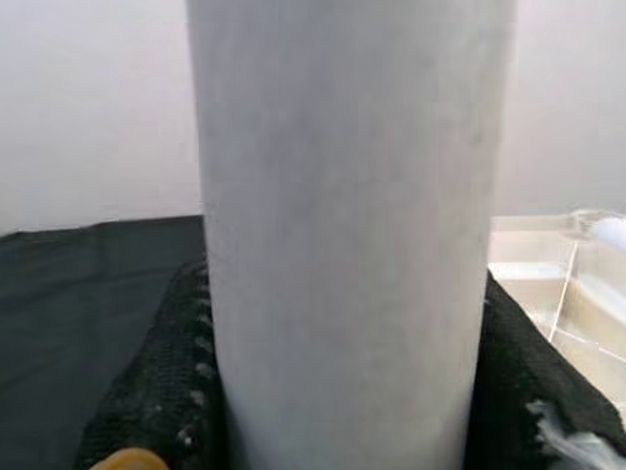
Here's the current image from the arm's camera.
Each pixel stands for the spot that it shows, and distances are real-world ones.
what is distance between point (382,364) and point (611,306)
About 0.366 m.
What's the camera's distance to point (611,306)?
About 0.361 m.
distance camera point (186,356)
About 0.063 m.
Measure the straight-line distance from point (225,451) to point (226,344).
About 0.015 m.
Where along the depth axis is point (382,364), counting from the camera?
About 0.055 m.
Can you measure point (469,434) to point (572,415)?
About 0.014 m.
Depth estimate for point (226,344), please.
About 0.060 m.
How much distance separates the camera from point (469,434)?
About 0.068 m.
